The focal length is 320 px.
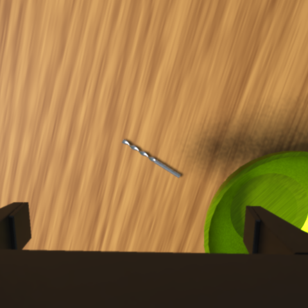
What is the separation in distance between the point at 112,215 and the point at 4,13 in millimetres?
168

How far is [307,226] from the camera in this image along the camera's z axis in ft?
0.832

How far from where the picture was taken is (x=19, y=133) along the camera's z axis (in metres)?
0.245

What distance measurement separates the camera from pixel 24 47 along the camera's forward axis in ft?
0.754

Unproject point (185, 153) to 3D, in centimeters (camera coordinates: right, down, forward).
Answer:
(2.5, 0.0, 24.7)

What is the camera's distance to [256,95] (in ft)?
0.775

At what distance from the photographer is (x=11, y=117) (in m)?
0.242

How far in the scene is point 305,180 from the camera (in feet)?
0.796

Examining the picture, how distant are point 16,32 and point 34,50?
0.017 m

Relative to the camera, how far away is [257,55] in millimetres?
230

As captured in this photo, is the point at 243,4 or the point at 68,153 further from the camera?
the point at 68,153

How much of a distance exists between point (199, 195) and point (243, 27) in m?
0.129

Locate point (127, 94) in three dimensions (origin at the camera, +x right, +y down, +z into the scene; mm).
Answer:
(-20, -44, 237)

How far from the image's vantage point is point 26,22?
0.741ft

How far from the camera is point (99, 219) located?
0.261 meters

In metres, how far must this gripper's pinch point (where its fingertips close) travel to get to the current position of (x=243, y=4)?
0.171

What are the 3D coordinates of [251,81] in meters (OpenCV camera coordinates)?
(0.072, -0.053, 0.234)

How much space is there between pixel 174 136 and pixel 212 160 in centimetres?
3.5

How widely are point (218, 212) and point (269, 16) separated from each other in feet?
0.478

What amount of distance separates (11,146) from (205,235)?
0.160m

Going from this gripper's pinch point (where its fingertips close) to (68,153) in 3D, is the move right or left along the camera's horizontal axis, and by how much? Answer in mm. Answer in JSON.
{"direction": "left", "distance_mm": 59}
